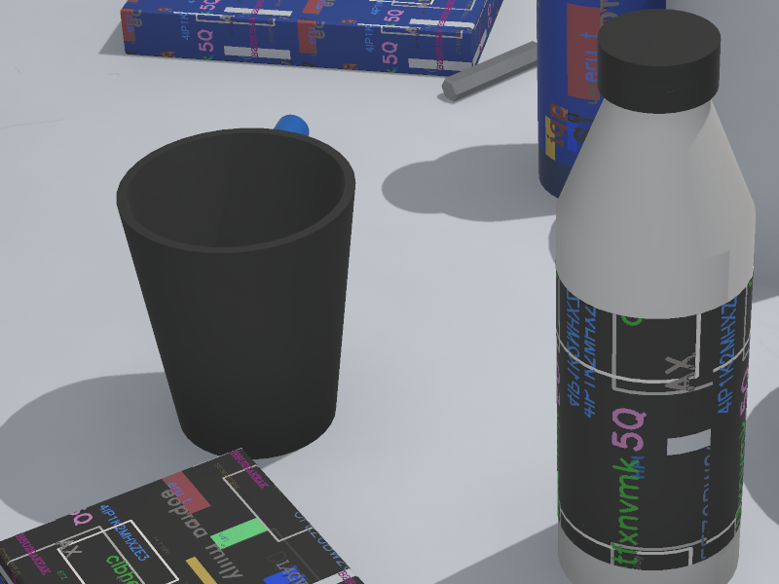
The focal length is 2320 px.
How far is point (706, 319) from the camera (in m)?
0.584
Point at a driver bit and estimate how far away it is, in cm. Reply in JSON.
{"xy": [490, 72], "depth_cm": 88.1}
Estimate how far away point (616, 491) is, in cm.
61.4
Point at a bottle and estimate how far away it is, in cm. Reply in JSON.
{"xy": [653, 316], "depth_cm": 58.0}
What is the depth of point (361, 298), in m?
0.769
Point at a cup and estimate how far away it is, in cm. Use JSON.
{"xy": [248, 301], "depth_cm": 65.8}
